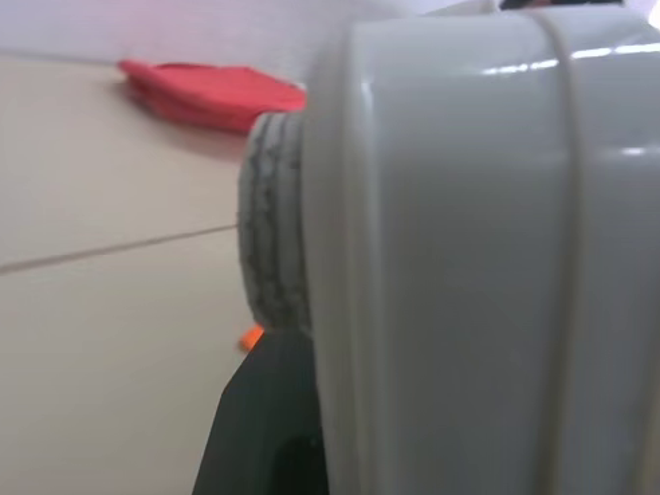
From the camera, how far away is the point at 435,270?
2.07 inches

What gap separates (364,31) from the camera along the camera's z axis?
6.0 centimetres

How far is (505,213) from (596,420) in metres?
0.03

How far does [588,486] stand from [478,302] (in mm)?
25

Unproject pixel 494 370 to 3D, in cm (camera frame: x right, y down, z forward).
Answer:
(1.7, 1.3, 5.5)

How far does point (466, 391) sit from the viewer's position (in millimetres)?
55

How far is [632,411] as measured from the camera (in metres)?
0.05

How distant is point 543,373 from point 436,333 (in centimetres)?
1.2

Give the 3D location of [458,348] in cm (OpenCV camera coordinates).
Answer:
(1.3, 1.0, 5.4)

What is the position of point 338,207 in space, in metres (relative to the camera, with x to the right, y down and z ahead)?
(0.001, -0.004, 0.052)

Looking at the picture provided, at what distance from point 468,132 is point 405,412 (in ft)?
0.10

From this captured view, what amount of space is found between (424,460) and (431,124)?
3.6 centimetres

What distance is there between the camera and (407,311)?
0.05 m

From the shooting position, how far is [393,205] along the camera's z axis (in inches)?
2.02

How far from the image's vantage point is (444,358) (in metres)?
0.06

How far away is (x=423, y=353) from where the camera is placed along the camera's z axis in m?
0.06

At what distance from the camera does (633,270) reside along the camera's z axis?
51 millimetres
